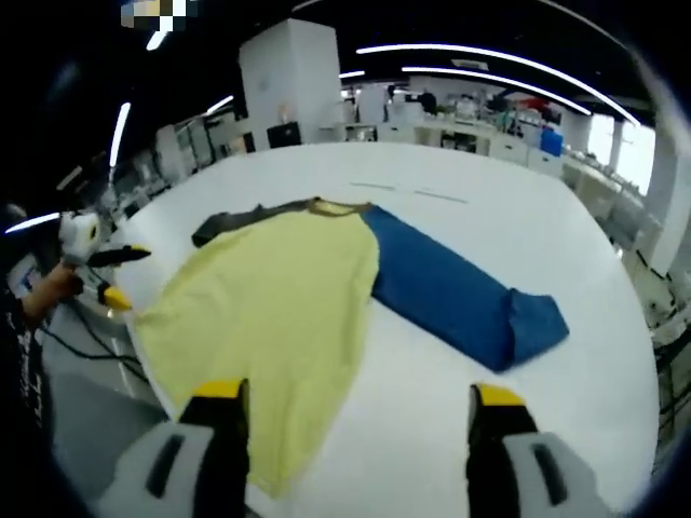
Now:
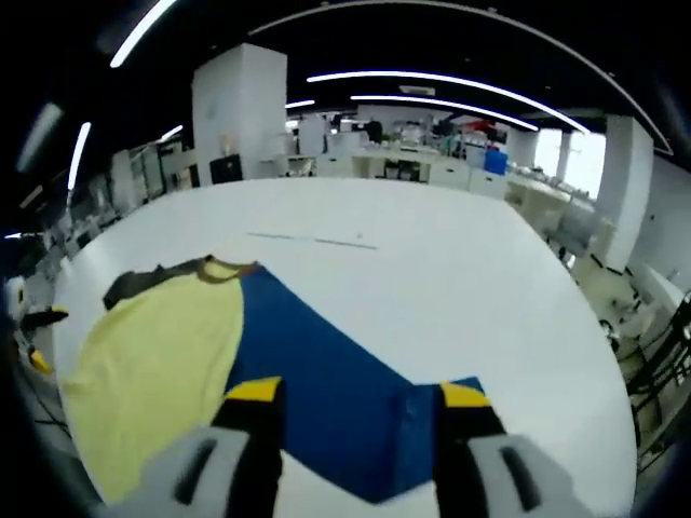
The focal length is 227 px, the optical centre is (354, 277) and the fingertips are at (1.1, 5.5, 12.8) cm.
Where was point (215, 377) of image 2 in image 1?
[364, 281]
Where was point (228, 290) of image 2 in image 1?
[351, 221]
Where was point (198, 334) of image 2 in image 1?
[329, 253]
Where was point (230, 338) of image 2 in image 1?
[369, 254]
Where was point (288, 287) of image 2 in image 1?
[406, 222]
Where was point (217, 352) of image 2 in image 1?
[359, 263]
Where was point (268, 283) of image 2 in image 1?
[387, 218]
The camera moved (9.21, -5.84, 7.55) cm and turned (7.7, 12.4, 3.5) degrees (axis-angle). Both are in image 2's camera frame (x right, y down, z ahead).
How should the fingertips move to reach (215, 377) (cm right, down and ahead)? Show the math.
Same point in image 1: (364, 281)
Lens distortion: too large to triangulate
Depth: about 17.5 cm
Right of the camera: about -13.6 cm
Down from the camera: about 9.7 cm
From the fingertips = (right, down, depth) - fingertips = (-13.6, 9.7, 17.5) - (1.1, 5.5, 12.8) = (-14.7, 4.2, 4.7) cm
Is that point where the fingertips would close? no
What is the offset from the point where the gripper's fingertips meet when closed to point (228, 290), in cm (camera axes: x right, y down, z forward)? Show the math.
Same point in image 1: (351, 221)
Lens distortion: too large to triangulate
Depth: about 29.3 cm
Right of the camera: about -18.4 cm
Down from the camera: about 1.9 cm
From the fingertips = (right, down, depth) - fingertips = (-18.4, 1.9, 29.3) - (1.1, 5.5, 12.8) = (-19.5, -3.6, 16.5) cm
Is that point where the fingertips would close? no
